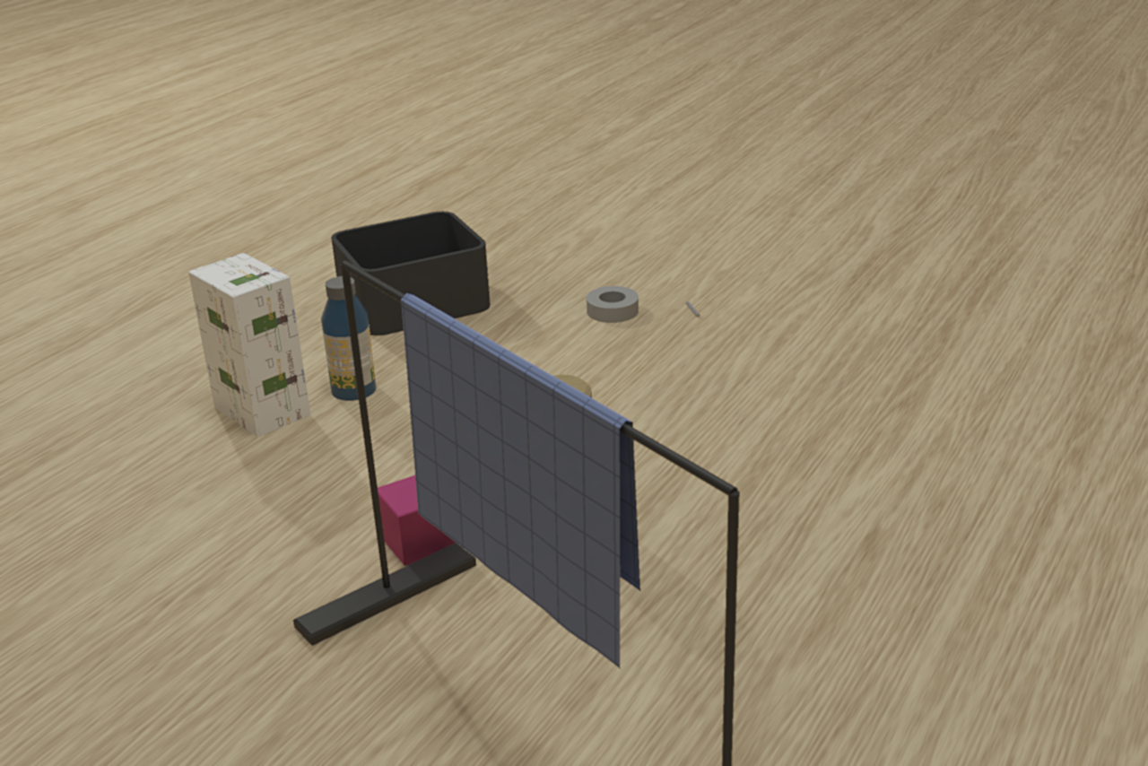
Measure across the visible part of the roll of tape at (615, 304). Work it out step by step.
Actual span ≈ 6.0 cm
Edge pixels: (587, 304), (638, 304)
Span in pixels = 638 - 587 = 51 px
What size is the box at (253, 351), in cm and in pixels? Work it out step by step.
Actual span ≈ 18.2 cm
Edge pixels: (235, 255), (269, 431)
Span in pixels = sqrt((269 - 235)^2 + (431 - 255)^2) = 179 px
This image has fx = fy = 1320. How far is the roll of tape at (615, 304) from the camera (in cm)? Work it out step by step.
Distance = focal length * actual span / span in pixels = 1320 * 6.0 / 51 = 155.3 cm
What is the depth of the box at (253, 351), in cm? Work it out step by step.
Distance = focal length * actual span / span in pixels = 1320 * 18.2 / 179 = 134.2 cm
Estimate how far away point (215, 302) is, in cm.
130.4
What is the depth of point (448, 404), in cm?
89.0
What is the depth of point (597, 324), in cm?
154.6
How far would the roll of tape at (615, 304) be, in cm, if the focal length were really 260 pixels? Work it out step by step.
Distance = focal length * actual span / span in pixels = 260 * 6.0 / 51 = 30.6 cm
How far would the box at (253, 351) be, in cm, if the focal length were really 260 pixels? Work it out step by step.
Distance = focal length * actual span / span in pixels = 260 * 18.2 / 179 = 26.4 cm
